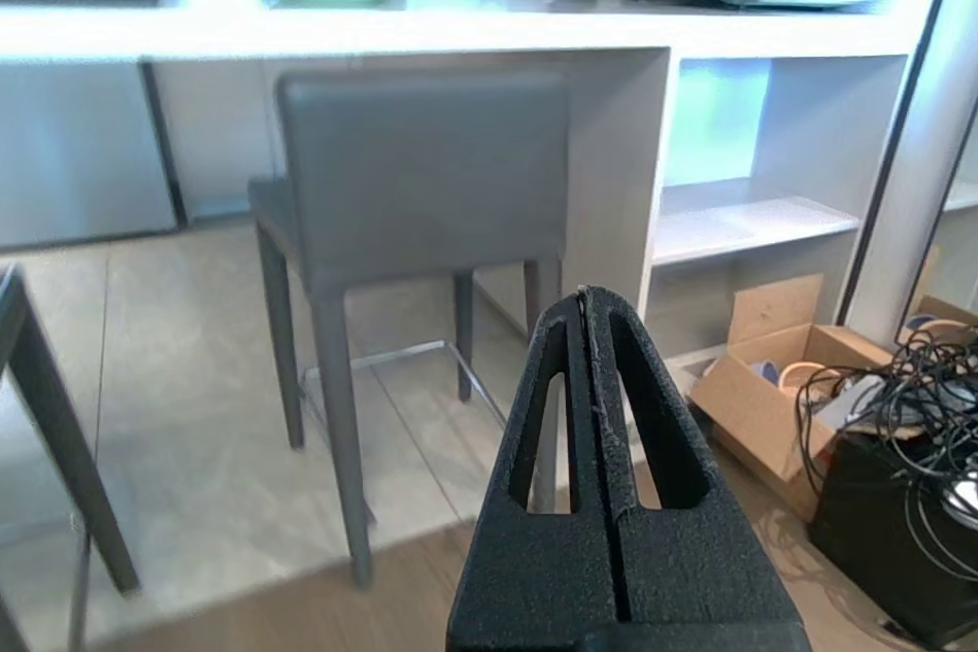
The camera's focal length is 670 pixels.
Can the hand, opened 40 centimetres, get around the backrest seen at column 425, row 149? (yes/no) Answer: Yes
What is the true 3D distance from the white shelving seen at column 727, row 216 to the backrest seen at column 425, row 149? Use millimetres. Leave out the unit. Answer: 796
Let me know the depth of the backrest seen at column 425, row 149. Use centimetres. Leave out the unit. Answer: 82.7
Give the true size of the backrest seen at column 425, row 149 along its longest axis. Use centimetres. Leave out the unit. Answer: 36.7
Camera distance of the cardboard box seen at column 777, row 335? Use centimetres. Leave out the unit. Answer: 146.4
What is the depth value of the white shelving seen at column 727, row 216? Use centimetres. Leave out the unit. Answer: 140.7
